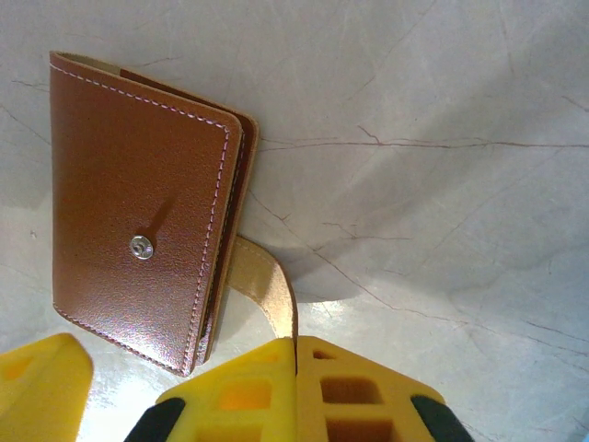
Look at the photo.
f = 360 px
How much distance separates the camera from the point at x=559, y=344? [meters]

I'd say 0.098 meters.

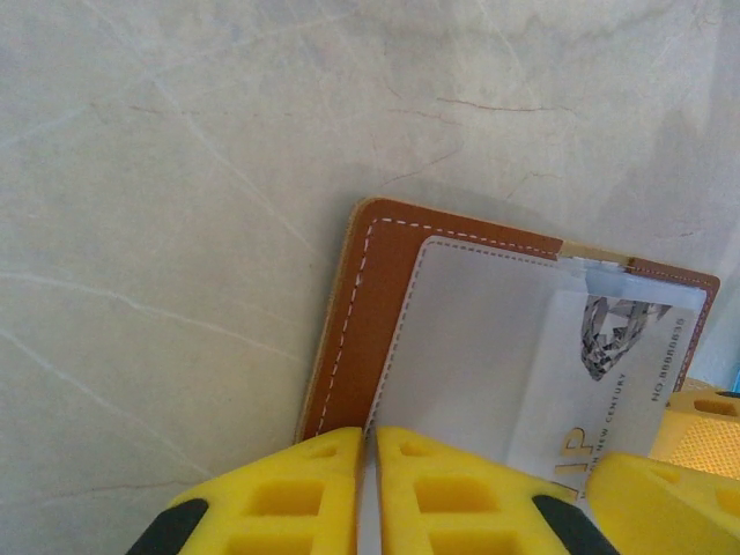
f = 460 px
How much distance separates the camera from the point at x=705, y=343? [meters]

I'd say 0.194 meters.

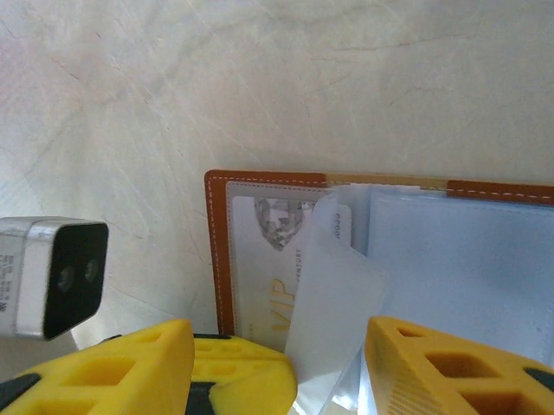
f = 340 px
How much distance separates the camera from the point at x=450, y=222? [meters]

I'd say 0.106 meters.

